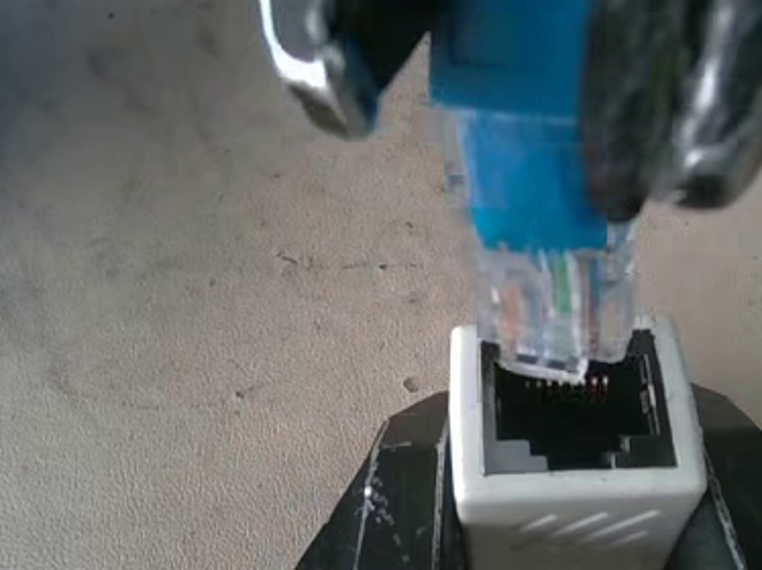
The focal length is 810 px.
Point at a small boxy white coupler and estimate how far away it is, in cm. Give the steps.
Position in the image: (579, 477)
Edges: (453, 476), (704, 465)
Apparent size = √((704 - 453)² + (476 - 465)²) = 251 px
Actual size ≈ 2.1 cm
Distance from the camera = focal length · actual size / apparent size = 810 · 2.1 / 251 = 6.8 cm
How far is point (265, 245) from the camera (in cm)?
11.8
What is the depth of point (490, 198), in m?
0.058
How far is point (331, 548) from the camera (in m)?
0.065
